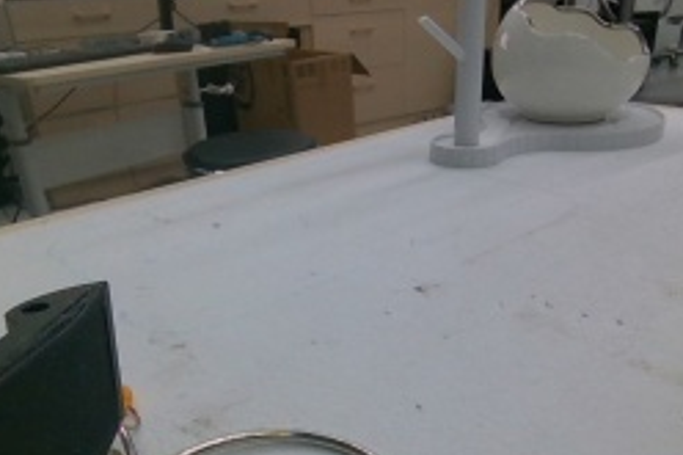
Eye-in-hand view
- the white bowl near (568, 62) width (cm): 12
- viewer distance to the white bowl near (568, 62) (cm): 49
